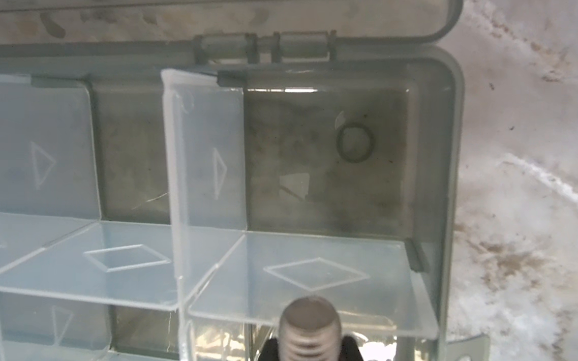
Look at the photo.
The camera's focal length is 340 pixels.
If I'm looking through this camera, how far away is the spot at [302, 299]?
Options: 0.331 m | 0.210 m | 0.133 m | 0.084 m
0.084 m
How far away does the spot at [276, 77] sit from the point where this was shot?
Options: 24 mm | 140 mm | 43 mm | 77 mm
140 mm
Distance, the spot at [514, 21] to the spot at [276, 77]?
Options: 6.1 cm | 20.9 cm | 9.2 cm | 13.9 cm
9.2 cm
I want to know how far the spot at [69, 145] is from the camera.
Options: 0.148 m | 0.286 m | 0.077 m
0.148 m
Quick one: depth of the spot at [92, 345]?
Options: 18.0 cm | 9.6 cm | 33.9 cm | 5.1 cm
18.0 cm
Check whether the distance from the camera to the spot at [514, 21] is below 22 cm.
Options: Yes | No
Yes
